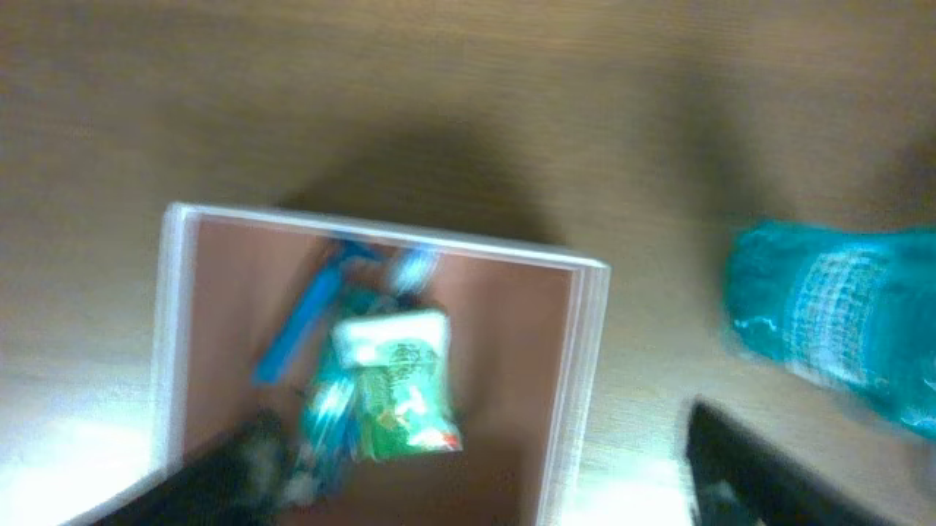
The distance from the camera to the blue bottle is 205 mm.
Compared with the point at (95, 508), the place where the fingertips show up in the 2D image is higher.
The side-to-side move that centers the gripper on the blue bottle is 159 mm right.
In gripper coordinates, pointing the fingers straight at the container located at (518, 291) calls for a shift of 33 mm right and 69 mm down.
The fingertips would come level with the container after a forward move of 190 mm.
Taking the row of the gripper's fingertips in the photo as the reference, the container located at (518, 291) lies above it.
